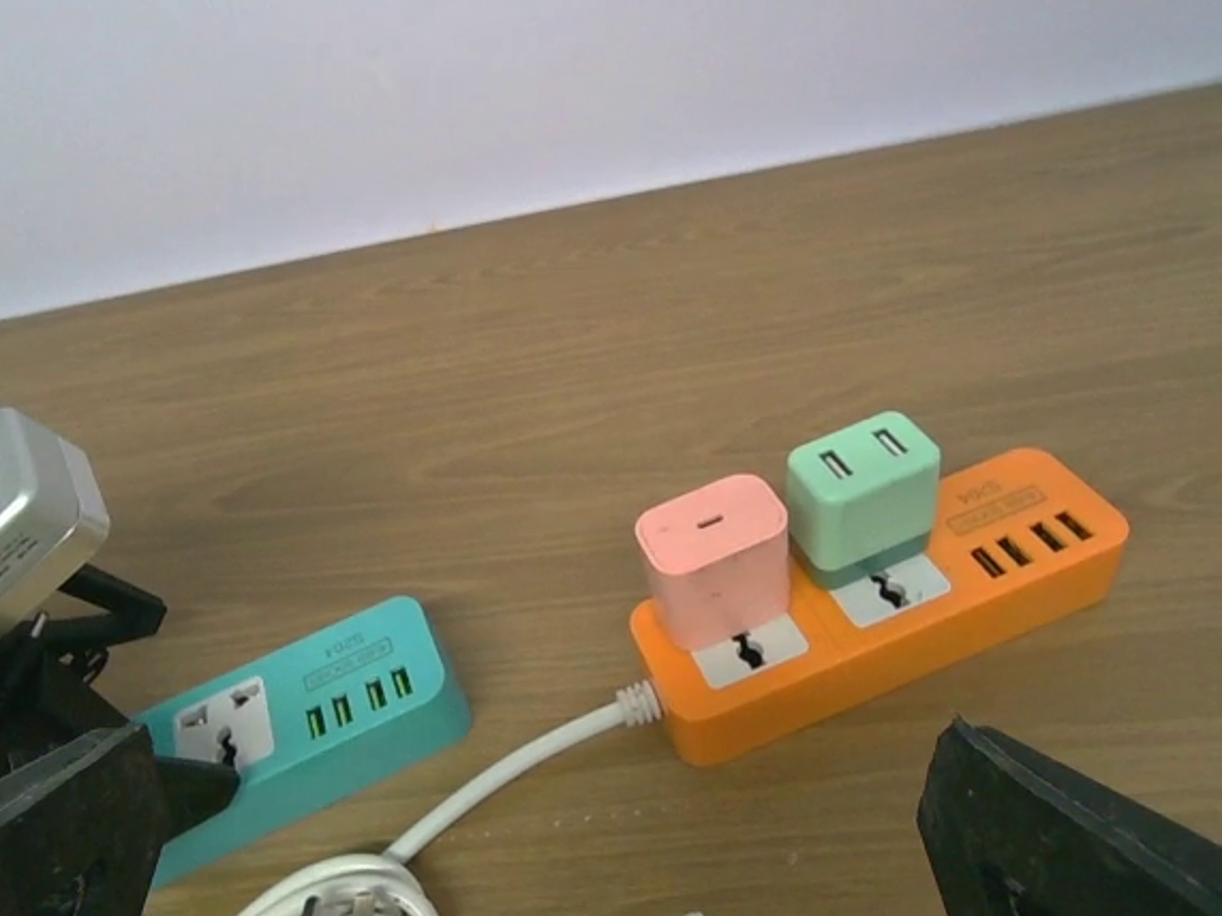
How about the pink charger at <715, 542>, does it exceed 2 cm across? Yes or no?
Yes.
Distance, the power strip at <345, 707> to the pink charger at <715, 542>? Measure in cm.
13.5 cm.
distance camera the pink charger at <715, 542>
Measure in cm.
24.1 cm.
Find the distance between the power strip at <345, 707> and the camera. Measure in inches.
11.0 in.
